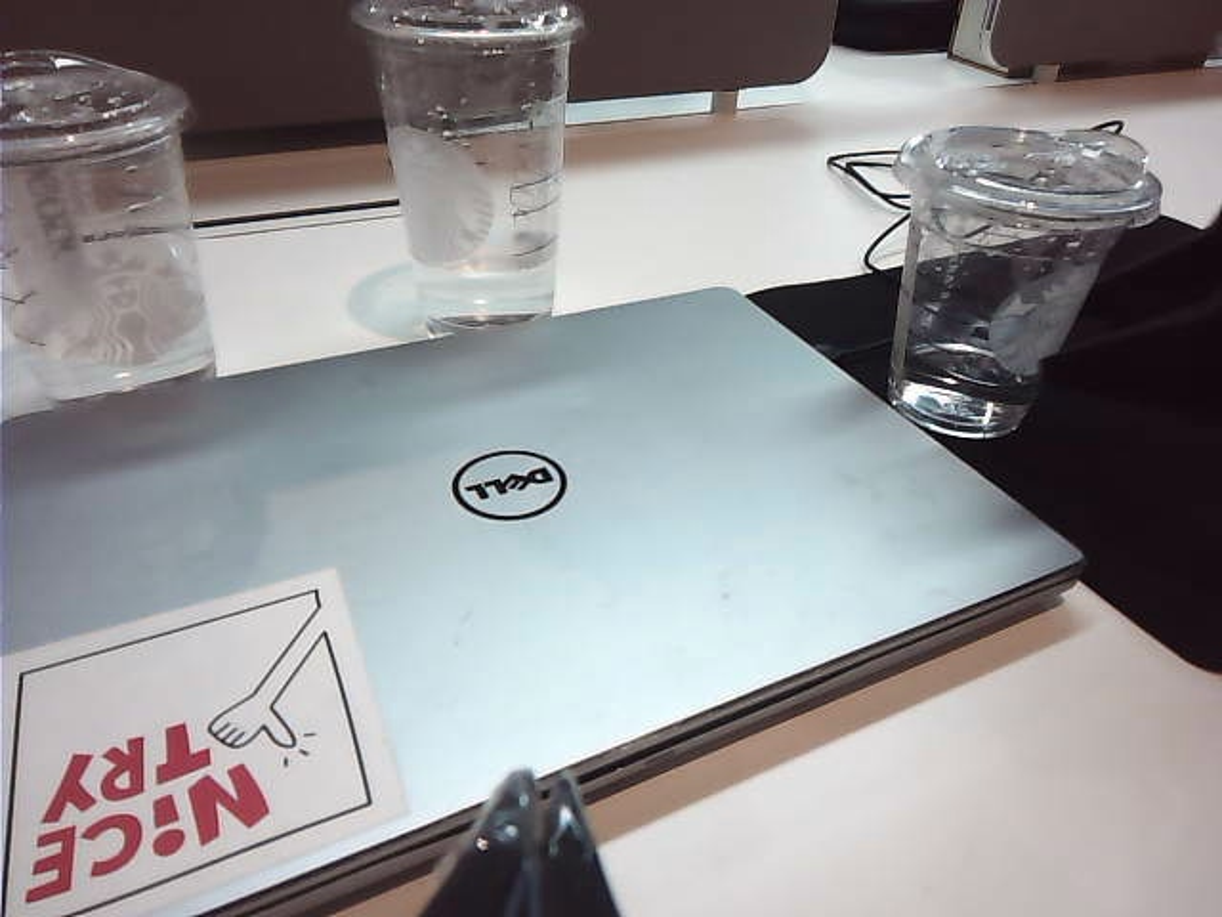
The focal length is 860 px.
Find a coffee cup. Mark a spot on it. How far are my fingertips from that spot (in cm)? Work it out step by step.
Where the fingertips would meet: at (542, 808), depth ≈ 9.5 cm
Coffee cup: at (1003, 287), depth ≈ 33.5 cm
Ahead = object depth - fingertip depth = 33.5 - 9.5 = 24.0 cm
Right of the fingertips ≈ 15.4 cm
Down from the fingertips ≈ -10.5 cm
Straight-line distance = √(ahead² + right² + down²) = √(24.0² + 15.4² + (-10.5)²) = 30.4 cm
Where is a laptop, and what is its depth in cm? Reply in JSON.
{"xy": [575, 518], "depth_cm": 29.6}
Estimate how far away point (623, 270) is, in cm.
51.8
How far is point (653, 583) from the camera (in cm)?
27.2
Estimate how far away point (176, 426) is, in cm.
33.4
